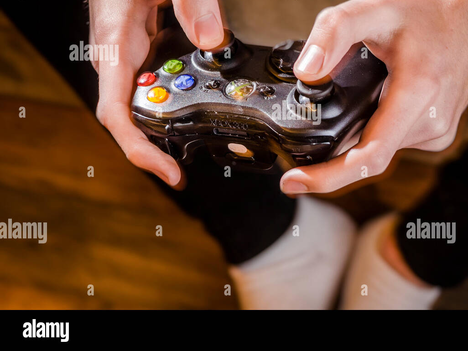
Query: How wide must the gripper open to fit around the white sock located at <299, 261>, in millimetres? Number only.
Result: 72
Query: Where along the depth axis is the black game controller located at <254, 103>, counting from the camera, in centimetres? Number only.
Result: 39.4
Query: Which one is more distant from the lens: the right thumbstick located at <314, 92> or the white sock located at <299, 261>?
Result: white sock
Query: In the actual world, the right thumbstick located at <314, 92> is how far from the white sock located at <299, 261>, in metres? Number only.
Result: 0.262
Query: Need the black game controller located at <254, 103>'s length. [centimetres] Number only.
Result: 13.8
